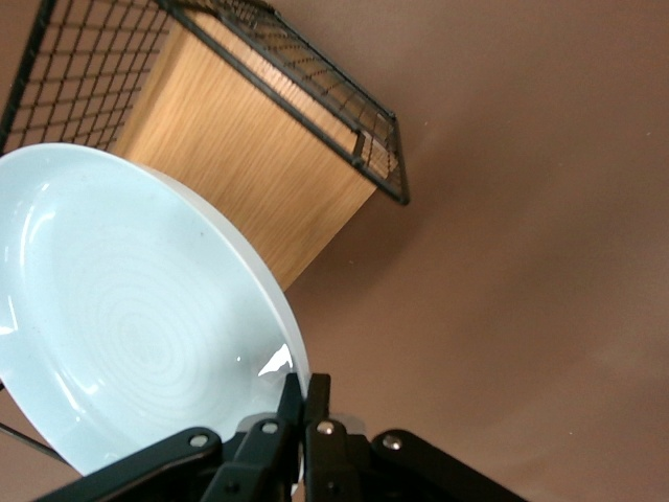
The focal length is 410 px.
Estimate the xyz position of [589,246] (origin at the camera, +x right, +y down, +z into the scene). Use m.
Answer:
(0.271, -0.007, 0.432)

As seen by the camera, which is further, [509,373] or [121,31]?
[509,373]

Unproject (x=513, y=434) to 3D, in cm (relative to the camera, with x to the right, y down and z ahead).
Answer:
(25.1, 25.8, 57.0)

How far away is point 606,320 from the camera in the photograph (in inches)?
18.49

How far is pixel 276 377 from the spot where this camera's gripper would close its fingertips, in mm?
17

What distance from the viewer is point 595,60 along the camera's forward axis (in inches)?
13.97

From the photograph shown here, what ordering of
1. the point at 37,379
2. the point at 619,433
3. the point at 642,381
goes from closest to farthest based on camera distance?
the point at 37,379 → the point at 642,381 → the point at 619,433

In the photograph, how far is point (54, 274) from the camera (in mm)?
193

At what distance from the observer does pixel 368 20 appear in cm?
36.2

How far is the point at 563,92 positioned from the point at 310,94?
0.919 feet

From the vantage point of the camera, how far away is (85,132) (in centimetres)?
24.4

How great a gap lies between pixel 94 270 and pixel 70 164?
2.09 inches

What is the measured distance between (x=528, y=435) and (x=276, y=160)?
0.538 m

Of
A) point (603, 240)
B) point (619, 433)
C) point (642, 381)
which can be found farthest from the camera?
point (619, 433)

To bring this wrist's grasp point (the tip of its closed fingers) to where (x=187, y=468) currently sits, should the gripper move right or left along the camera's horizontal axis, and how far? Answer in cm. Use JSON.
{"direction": "left", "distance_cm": 2.7}

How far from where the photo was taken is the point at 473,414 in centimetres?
56.2

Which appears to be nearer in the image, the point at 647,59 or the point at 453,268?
the point at 647,59

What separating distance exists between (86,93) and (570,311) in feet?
1.663

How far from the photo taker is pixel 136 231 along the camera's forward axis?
0.167 metres

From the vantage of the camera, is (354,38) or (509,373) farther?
(509,373)

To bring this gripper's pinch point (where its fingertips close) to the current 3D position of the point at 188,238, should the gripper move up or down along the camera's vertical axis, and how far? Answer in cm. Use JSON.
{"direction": "up", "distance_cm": 6.5}

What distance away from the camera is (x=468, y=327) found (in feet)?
1.632

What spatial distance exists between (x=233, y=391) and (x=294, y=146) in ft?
0.500

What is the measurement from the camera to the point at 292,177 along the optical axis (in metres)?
0.269

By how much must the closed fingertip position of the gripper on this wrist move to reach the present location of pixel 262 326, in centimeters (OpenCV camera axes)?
(-1.9, -3.0, -0.3)

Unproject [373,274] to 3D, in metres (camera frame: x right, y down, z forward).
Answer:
(0.043, 0.026, 0.479)

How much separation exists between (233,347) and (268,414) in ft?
0.156
